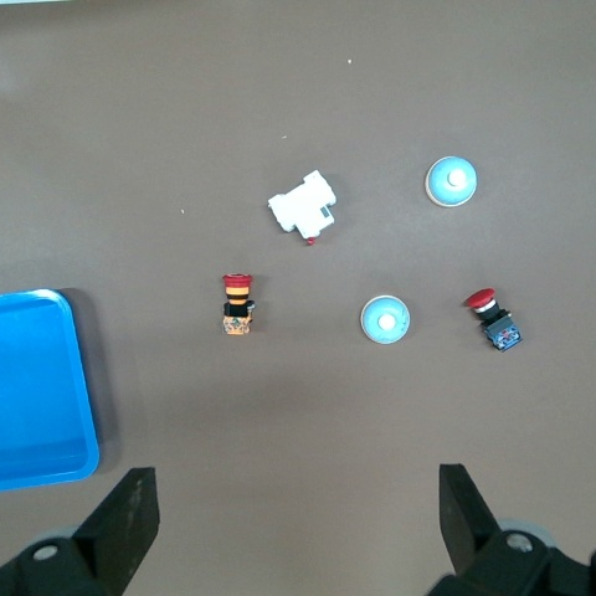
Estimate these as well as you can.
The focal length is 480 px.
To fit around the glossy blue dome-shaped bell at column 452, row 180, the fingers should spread 6.1 cm.
